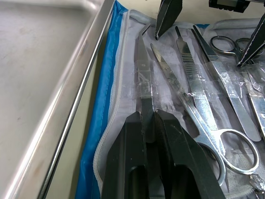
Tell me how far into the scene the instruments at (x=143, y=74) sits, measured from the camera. Its depth is about 5.0 in.
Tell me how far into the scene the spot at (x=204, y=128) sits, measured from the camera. Its depth is about 3.9 in.
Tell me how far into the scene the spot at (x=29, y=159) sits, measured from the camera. Its depth is about 3.7 in.
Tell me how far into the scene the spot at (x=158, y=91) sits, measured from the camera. Its depth is about 4.6 in.
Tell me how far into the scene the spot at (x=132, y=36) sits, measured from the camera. Its depth is about 6.1 in.
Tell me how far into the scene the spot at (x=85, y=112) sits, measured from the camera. Its depth is about 4.4 in.
